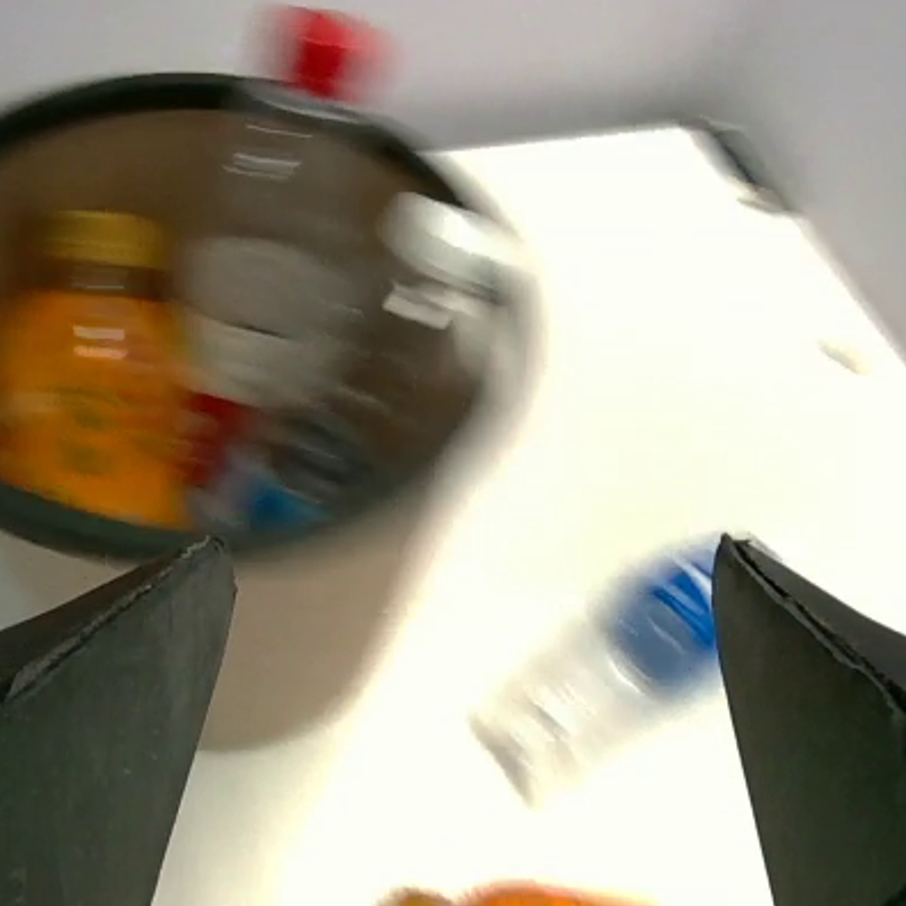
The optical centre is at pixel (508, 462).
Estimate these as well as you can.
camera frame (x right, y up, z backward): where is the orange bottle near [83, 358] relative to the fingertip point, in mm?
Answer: -141, 53, -159
